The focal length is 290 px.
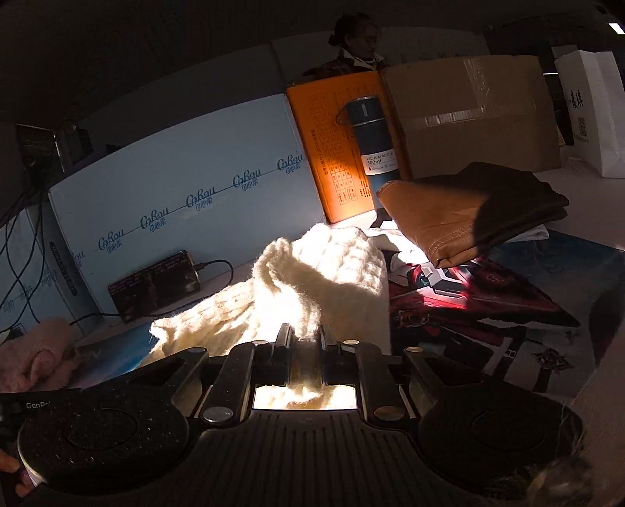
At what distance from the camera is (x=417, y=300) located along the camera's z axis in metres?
0.250

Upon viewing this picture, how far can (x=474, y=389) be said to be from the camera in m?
0.061

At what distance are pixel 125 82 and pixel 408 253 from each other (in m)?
3.914

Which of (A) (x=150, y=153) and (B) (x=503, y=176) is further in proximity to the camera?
(A) (x=150, y=153)

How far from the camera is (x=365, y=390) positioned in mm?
68

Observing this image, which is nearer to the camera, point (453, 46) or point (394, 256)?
point (394, 256)

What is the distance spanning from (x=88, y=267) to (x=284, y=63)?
397.6 centimetres

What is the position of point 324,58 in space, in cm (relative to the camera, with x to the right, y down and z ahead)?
(29.4, -284.4, 336.9)

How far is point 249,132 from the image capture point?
0.462 metres

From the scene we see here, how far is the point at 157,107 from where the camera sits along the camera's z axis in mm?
3116

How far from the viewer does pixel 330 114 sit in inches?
19.55

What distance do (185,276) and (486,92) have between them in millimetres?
672

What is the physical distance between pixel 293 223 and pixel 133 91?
3985mm

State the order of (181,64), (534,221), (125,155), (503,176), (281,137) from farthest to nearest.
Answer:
1. (181,64)
2. (281,137)
3. (125,155)
4. (503,176)
5. (534,221)

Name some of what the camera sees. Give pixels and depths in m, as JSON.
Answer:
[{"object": "vacuum bottle", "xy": [371, 140], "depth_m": 0.466}, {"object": "folded brown garment", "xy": [469, 211], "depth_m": 0.277}]

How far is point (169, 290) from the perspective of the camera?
438mm

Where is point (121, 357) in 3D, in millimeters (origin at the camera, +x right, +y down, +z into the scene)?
(-241, 128, 317)

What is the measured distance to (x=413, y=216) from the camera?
315mm
